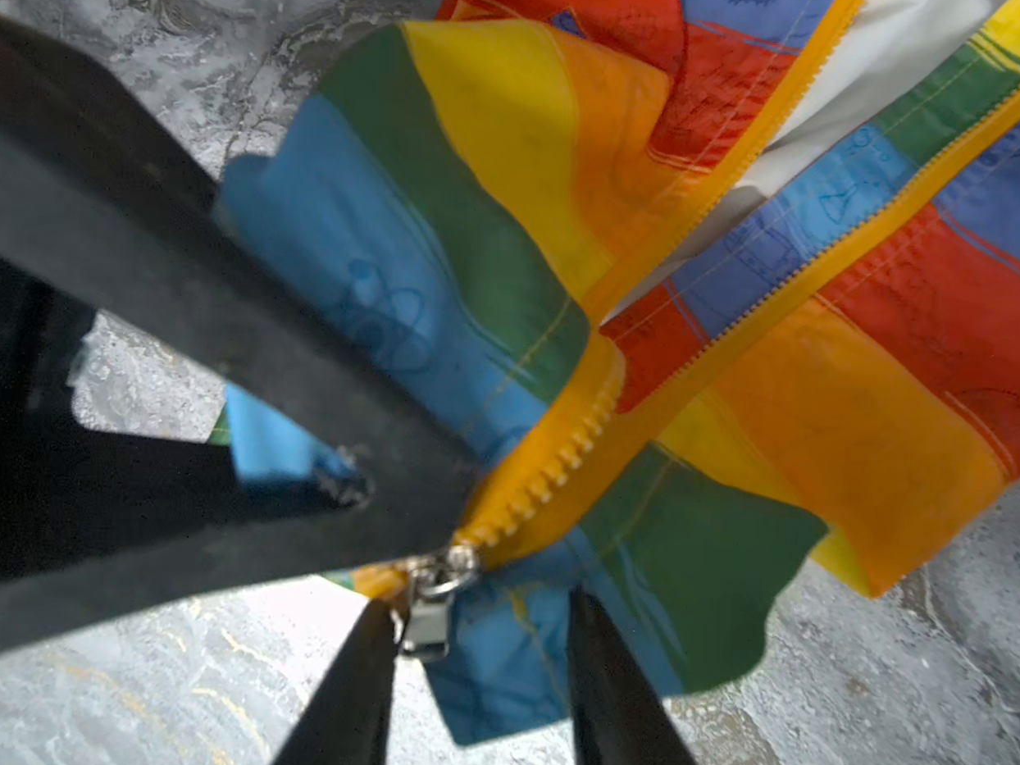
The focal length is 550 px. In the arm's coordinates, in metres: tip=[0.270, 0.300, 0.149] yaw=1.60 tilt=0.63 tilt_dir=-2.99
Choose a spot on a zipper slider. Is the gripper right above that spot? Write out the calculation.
Zipper slider: at (441, 572)
Where the gripper would land: (475, 629)
Error right in the image ≈ -0.005 m
Error up in the image ≈ 0.010 m
Image right, in the arm's axes = (cos(yaw), sin(yaw)) = (cos(1.60), sin(1.60)) = (-0.029, 1.000)
Image up, in the arm's axes = (-sin(yaw), cos(yaw)) = (-1.000, -0.029)
Move = error right × image right + error up × image up = -0.005 × (-0.029, 1.000) + 0.010 × (-1.000, -0.029) = (-0.010, -0.005) m
Goal = tip + move = (0.270, 0.300) + (-0.010, -0.005) = (0.260, 0.295) m
Distance to move = √((-0.010)² + (-0.005)²) = 0.011 m
Lined up (within 0.02 m)? 0.011 < 0.02, so yes
